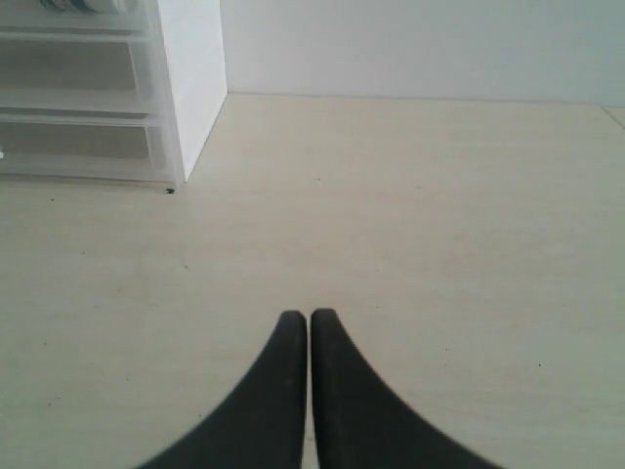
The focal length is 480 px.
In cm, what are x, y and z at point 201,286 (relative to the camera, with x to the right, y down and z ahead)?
(-8.3, 5.5, 36.6)

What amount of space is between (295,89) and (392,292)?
15.52 inches

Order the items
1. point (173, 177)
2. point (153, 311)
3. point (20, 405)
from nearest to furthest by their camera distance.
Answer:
point (20, 405) < point (153, 311) < point (173, 177)

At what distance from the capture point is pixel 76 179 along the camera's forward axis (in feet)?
1.577

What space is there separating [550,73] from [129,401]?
2.064ft

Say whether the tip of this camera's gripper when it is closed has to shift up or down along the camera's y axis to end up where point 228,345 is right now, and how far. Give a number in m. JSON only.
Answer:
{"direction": "down", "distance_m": 0.055}

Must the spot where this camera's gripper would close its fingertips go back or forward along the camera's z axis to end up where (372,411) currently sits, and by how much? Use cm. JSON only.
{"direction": "back", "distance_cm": 4.7}

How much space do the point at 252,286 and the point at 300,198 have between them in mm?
129

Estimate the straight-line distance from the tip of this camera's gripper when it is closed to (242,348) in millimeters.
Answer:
212

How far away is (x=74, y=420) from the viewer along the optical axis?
0.276 m

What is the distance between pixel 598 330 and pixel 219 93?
491 millimetres

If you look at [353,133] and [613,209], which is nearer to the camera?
[613,209]

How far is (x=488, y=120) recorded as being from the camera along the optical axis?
0.625 meters

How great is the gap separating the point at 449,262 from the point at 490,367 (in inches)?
4.04

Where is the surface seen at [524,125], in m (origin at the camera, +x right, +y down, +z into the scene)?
(0.271, -0.112, 0.614)

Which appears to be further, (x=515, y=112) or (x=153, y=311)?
(x=515, y=112)

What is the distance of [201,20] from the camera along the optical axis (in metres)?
0.529

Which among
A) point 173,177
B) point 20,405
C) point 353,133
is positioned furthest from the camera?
point 353,133

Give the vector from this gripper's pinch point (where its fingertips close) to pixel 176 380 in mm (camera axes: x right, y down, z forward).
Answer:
(-82, 70, 178)

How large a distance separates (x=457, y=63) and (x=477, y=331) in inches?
16.64

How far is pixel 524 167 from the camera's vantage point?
0.525m

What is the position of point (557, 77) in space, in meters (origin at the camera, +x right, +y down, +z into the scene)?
(0.327, -0.182, 0.646)

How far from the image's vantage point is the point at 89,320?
33.7 centimetres

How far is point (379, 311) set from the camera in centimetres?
34.9

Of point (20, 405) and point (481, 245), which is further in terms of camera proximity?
point (481, 245)

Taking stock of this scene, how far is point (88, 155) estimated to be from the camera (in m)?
0.466

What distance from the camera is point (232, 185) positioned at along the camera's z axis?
1.592 ft
